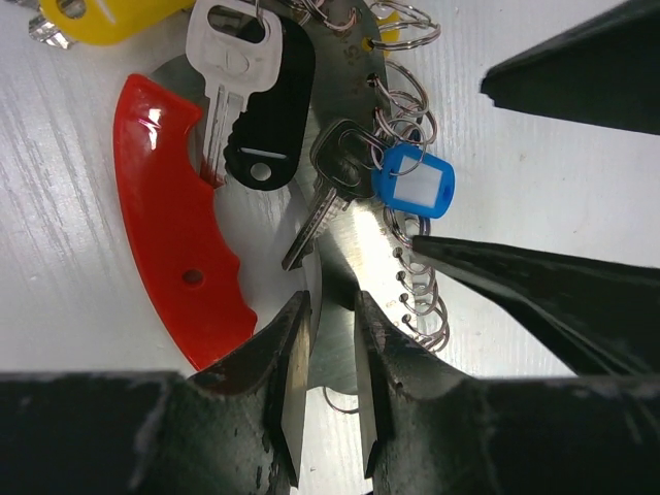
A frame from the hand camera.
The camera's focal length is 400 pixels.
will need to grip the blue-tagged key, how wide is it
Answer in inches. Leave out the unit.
0.8
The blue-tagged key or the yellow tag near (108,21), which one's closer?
yellow tag
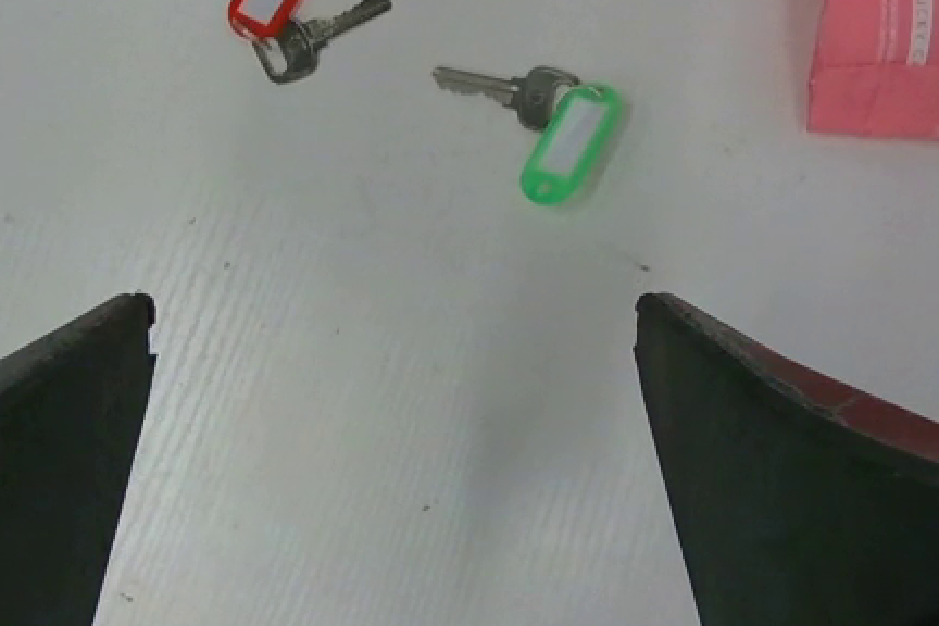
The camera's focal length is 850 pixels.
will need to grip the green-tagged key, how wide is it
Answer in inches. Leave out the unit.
0.9
